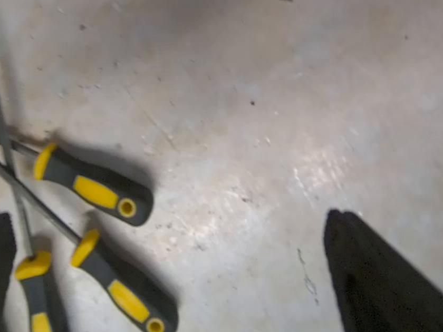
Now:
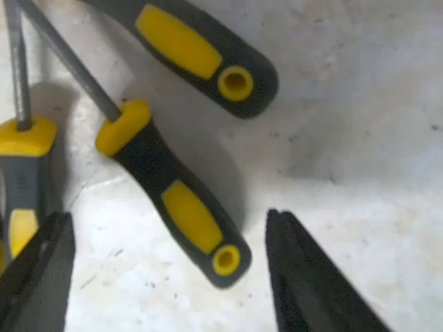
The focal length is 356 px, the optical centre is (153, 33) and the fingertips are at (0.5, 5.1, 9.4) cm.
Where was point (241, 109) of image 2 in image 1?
[134, 221]
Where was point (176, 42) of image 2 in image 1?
[94, 192]
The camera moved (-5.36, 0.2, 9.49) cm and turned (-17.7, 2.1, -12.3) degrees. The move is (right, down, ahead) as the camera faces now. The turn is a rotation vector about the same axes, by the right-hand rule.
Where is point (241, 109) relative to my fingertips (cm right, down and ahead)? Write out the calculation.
In image 1: (134, 221)
Lens distortion: small
Without the rotation = (134, 221) rotated by (17.7, -2.1, 12.3) degrees = (99, 89)
Disparity in x = 99 - 241 = -142 px
Pixels from centre = 99 - 153 = -54 px
Depth = (focal length * move right - pixels from centre * move ahead) / disparity = (356 * (-5.36) - (-54) * 9.49) / (-142) = (-1908.16 - (-512.46)) / (-142) = -1395.7 / (-142) = 9.8 cm
Right of the camera = (x - centre x) * depth / focal length = (241 - 153) * 9.8 / 356 = 2.4 cm
Down from the camera = (y - centre y) * depth / focal length = (109 - 33) * 9.8 / 356 = 2.1 cm
Offset = (right, down, depth) - fingertips = (2.4, 2.1, 9.8) - (0.5, 5.1, 9.4) = (1.9, -3.0, 0.4) cm
Between the fingers? no
